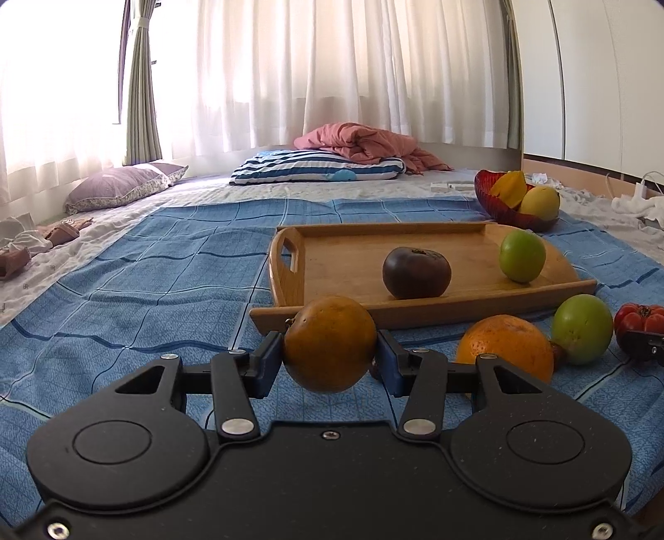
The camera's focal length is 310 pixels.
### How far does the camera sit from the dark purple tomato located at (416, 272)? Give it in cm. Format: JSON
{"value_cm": 27.0}

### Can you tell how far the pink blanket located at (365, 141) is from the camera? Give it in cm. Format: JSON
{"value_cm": 119.6}

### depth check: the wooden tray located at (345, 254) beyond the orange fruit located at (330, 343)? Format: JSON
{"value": true}

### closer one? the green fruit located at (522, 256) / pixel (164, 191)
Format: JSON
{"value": "green fruit located at (522, 256)"}

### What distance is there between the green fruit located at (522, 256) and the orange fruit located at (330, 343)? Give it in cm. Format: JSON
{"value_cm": 27.4}

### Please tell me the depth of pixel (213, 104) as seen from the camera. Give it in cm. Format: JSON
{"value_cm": 152.9}

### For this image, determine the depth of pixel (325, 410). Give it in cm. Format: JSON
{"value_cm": 18.0}

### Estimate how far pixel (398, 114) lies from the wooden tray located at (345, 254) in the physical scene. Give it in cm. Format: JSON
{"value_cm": 153.9}

